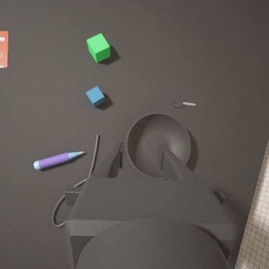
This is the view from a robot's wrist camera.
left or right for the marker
left
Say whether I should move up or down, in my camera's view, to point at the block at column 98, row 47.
up
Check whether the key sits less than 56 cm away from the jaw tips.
yes
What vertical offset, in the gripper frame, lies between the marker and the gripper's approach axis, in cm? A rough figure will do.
8 down
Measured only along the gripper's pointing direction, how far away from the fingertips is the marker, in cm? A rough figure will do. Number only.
12
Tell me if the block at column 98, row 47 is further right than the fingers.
no
